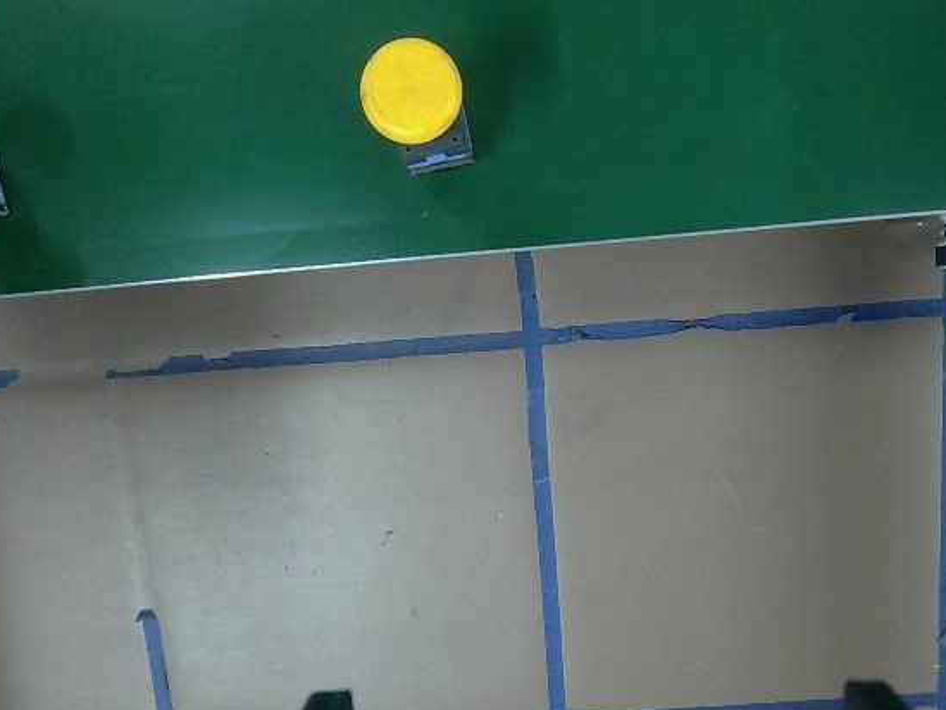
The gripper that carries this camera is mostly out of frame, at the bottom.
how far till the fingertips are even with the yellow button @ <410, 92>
18.8 centimeters
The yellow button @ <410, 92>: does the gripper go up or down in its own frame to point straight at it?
up
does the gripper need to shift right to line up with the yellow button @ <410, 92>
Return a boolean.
false
